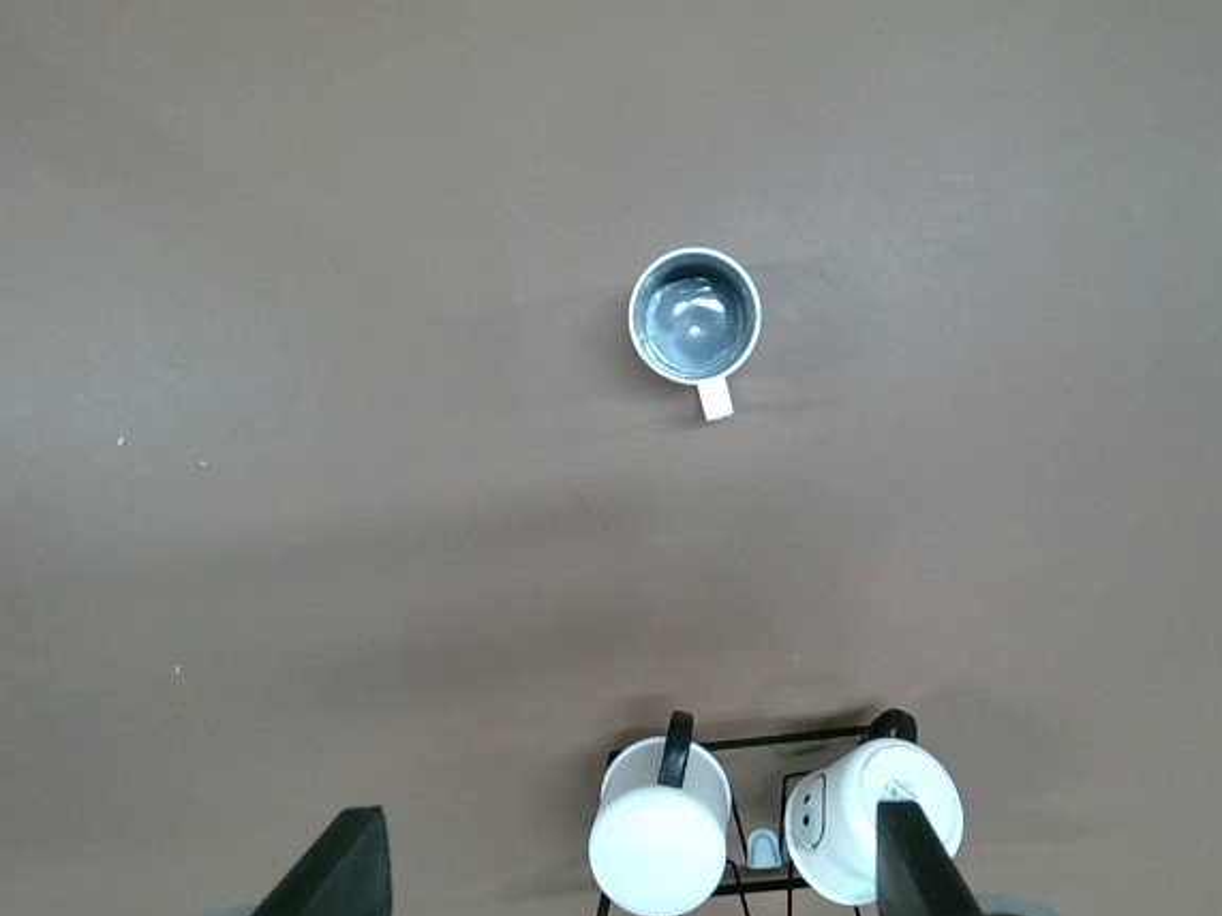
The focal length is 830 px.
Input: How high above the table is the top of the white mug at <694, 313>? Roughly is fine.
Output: 0.06 metres
